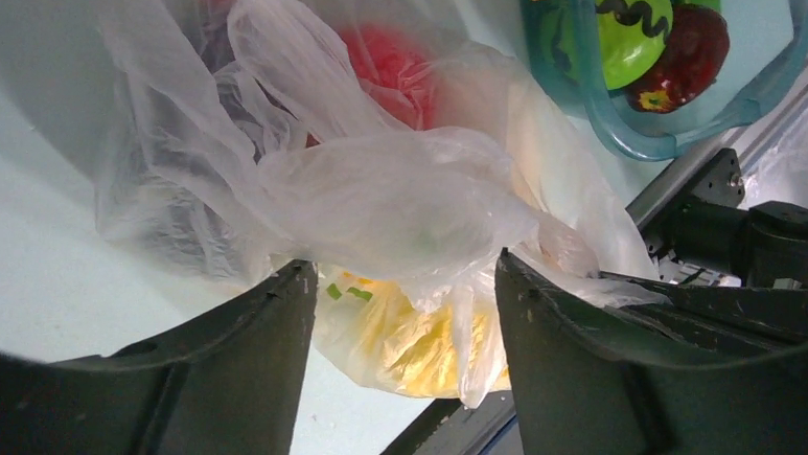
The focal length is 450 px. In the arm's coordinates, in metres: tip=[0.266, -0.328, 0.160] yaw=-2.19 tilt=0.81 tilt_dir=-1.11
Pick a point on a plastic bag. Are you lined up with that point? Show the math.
Plastic bag: pixel (398, 204)
Going straight down, the gripper lands at: (404, 261)
Gap right in the image ~ 0.000 m
Gap up in the image ~ 0.019 m
Image right, in the arm's axes = (cos(yaw), sin(yaw)) = (cos(-2.19), sin(-2.19)) = (-0.580, -0.814)
Image up, in the arm's axes = (-sin(yaw), cos(yaw)) = (0.814, -0.580)
Move = gap right * image right + gap up * image up = 0.000 * (-0.580, -0.814) + 0.019 * (0.814, -0.580) = (0.015, -0.011) m
Goal = tip + move = (0.266, -0.328) + (0.015, -0.011) = (0.281, -0.339) m
Distance to move = sqrt(0.015**2 + (-0.011)**2) = 0.019 m
Lined up (within 0.02 m)? 0.019 < 0.02, so yes
